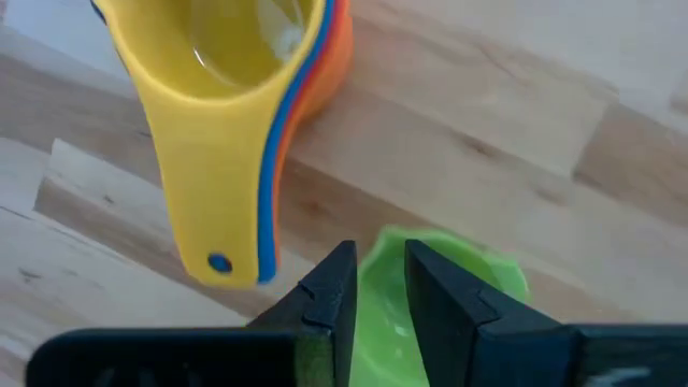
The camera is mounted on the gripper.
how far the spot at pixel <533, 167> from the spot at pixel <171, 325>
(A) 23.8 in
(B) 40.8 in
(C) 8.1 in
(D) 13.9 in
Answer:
C
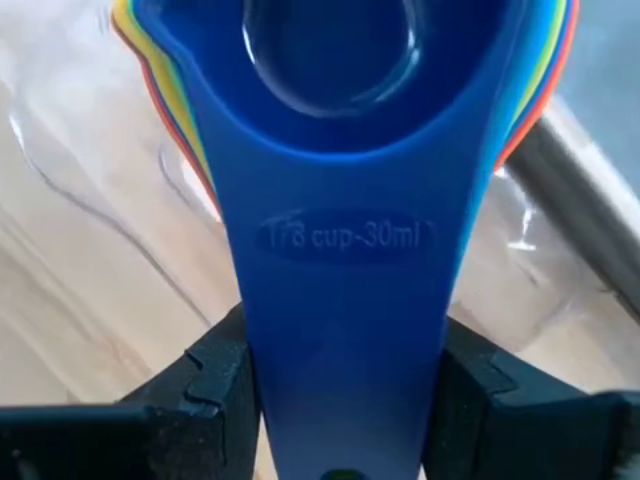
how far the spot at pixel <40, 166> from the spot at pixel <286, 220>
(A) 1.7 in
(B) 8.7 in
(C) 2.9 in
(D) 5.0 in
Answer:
B
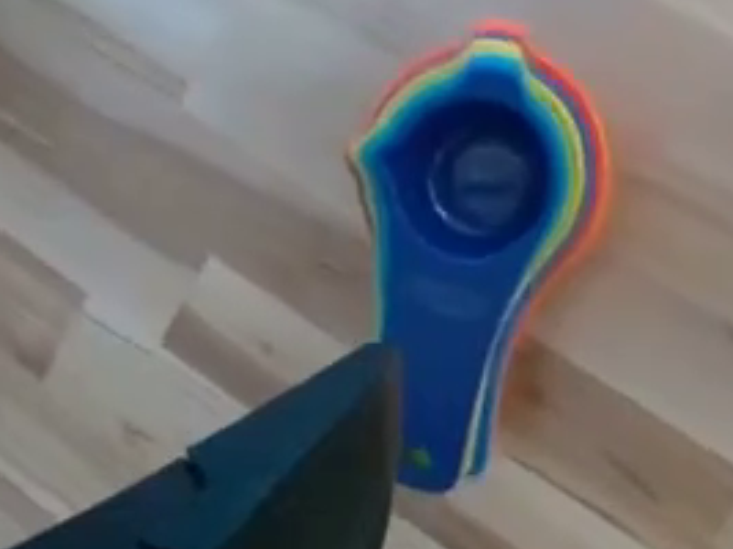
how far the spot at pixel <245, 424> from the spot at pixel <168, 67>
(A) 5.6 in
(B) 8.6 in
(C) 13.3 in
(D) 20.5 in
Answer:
C
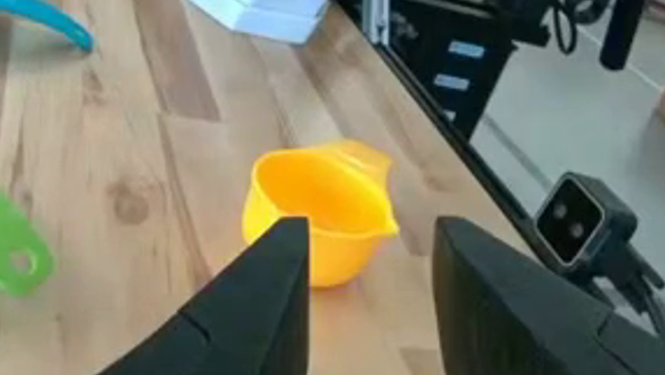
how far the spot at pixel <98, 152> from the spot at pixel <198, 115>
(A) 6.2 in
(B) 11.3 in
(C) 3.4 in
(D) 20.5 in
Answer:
C
